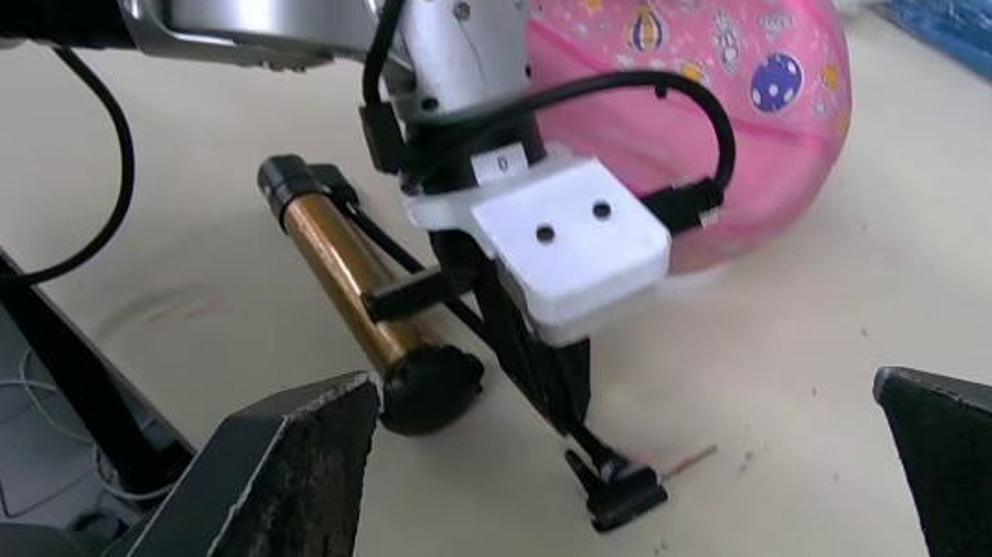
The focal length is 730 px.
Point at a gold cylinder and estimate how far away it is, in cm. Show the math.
Location: (347, 269)
Opposite edges: (328, 294), (379, 261)
Apparent size = sqrt((379 - 328)**2 + (294 - 261)**2) = 61 px
Physical size ~ 2.7 cm
Depth = focal length * physical size / apparent size = 730 * 2.7 / 61 = 32.3 cm
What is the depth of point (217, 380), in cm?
31.9
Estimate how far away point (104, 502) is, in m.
0.95
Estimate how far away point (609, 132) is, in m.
0.33
